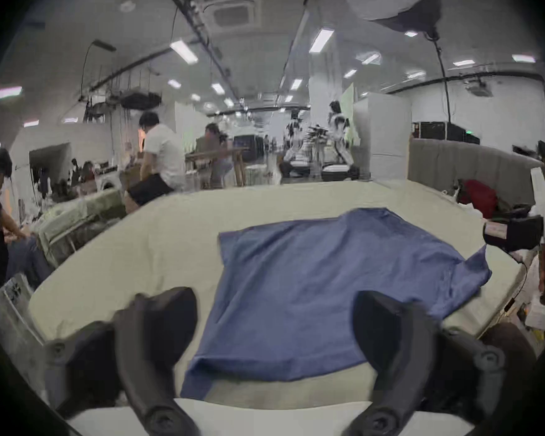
whats closer to the camera the spot at [144, 277] or the spot at [162, 209]
The spot at [144, 277]
whats closer to the camera the spot at [290, 143] or the spot at [382, 91]
The spot at [290, 143]
whats closer to the camera the spot at [360, 217] or the spot at [225, 186]
The spot at [360, 217]
